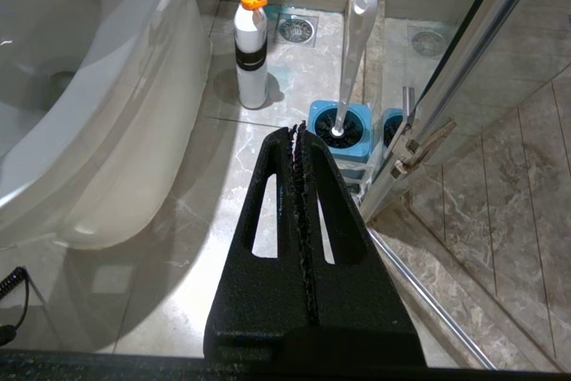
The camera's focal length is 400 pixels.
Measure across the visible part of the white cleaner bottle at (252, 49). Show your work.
Physical size ≈ 5.3 cm
Edge pixels: (235, 50), (266, 49)
Apparent size = √((266 − 235)² + (50 − 49)²) = 31 px
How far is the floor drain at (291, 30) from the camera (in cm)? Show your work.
Physical size ≈ 7.9 cm
Edge pixels: (278, 30), (313, 30)
Apparent size = 313 − 278 = 35 px
Depth = focal length × physical size / apparent size = 400 × 7.9 / 35 = 90.3 cm
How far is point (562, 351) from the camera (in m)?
0.574
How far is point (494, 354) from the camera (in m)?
0.558
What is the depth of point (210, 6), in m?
0.935
